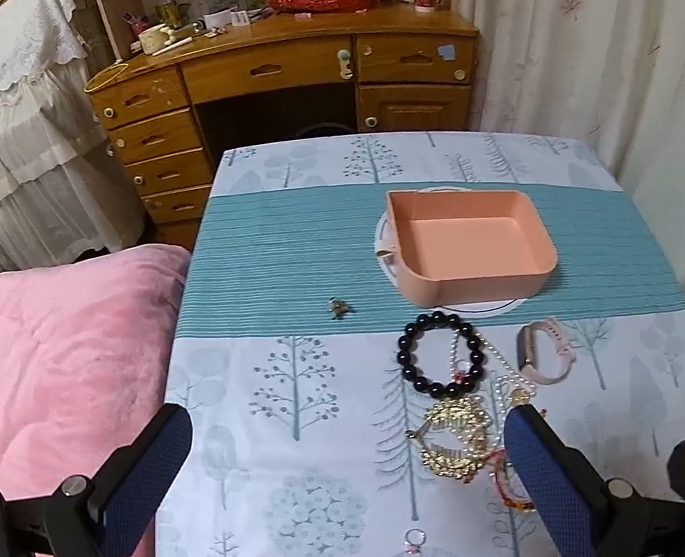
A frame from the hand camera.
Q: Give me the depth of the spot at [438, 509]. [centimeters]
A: The camera is 26.1 cm from the spot at [438, 509].
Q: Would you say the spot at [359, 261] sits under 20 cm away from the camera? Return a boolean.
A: false
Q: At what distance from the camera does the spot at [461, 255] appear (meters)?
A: Close to 0.414 m.
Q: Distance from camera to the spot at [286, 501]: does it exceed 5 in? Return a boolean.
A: true
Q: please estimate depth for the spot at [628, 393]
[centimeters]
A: 29.4 cm, roughly.
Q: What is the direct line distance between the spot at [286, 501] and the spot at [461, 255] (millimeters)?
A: Best guess: 318 mm.
